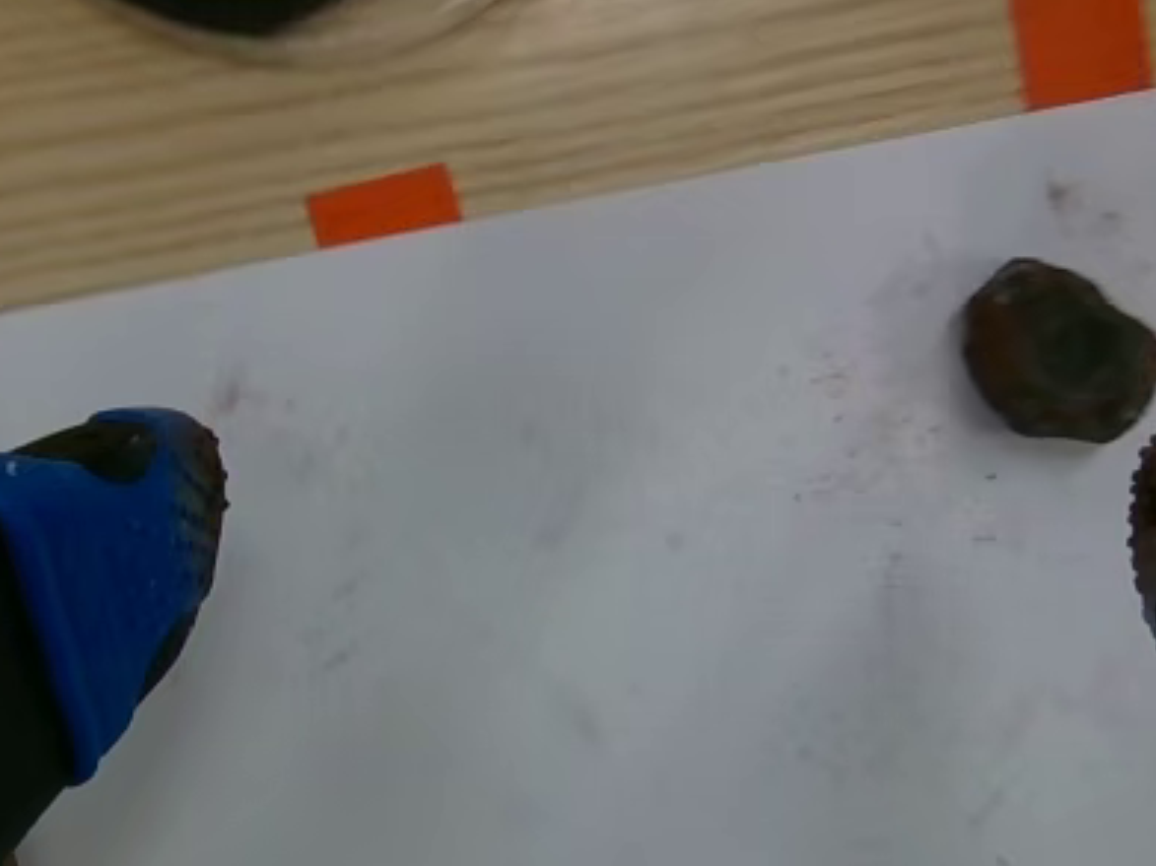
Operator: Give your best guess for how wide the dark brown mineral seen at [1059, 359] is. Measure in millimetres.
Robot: roughly 26 millimetres
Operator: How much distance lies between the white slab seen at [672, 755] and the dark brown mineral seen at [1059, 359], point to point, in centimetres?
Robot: roughly 7.6 centimetres
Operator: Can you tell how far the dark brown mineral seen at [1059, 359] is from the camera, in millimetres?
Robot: roughly 151 millimetres
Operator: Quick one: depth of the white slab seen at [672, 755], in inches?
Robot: roughly 6.6 inches
